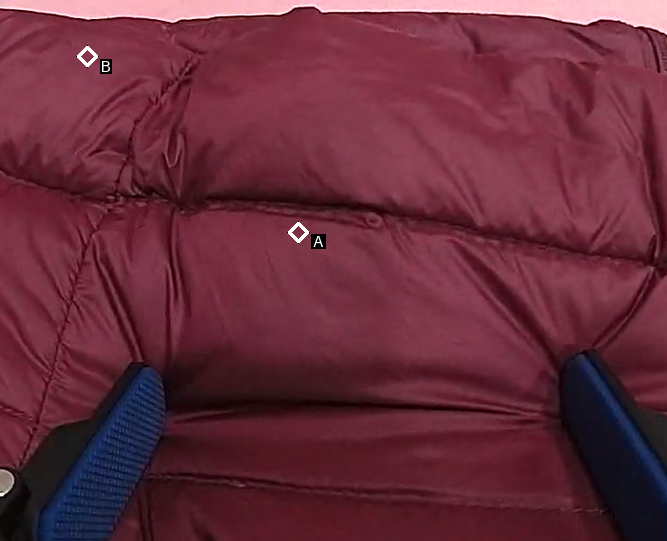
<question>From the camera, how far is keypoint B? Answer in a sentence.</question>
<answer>I'd estimate 14.3 centimetres.</answer>
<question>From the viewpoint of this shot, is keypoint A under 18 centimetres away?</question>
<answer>yes</answer>
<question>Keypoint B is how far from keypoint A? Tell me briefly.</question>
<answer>8.7 centimetres or so.</answer>
